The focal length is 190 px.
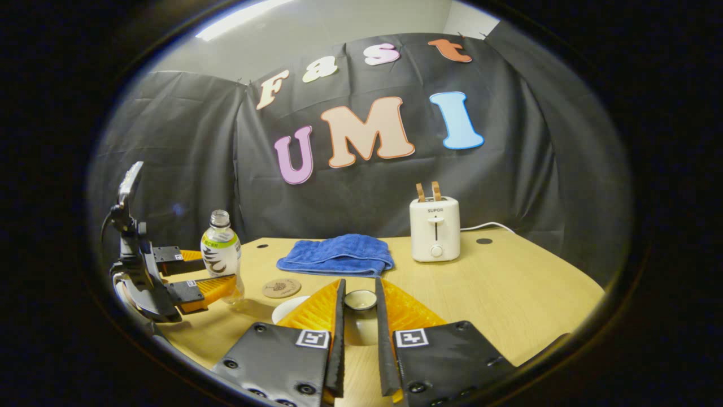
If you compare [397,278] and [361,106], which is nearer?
[397,278]

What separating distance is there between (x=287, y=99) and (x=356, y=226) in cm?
97.7

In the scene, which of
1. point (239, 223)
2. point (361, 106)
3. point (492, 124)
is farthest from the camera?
point (239, 223)

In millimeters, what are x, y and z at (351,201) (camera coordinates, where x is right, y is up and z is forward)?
(-54, 35, 833)

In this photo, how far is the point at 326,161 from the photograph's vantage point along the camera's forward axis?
0.84m

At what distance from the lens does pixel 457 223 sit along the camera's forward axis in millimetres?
411

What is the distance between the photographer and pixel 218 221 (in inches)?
8.10

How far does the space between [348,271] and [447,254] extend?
10.09 inches

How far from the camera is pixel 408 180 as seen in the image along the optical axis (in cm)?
73.7

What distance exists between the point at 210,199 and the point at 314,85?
3.422 feet

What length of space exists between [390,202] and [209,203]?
1.13 metres

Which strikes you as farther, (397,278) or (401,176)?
(401,176)

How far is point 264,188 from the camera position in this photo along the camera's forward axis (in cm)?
99.0

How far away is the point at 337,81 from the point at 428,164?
2.302ft

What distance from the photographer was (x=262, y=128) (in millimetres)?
959

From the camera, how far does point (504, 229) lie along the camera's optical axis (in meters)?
0.58

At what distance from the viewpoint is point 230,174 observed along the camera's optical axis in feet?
3.33

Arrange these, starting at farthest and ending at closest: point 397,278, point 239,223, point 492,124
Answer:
1. point 239,223
2. point 492,124
3. point 397,278

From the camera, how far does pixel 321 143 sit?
839mm

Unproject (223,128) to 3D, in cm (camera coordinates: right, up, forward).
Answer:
(-104.6, 67.7, 93.3)

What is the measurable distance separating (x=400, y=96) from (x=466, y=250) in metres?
0.77

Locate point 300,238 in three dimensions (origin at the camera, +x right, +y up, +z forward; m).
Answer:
(-0.346, -0.189, 0.952)

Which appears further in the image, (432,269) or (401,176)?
(401,176)
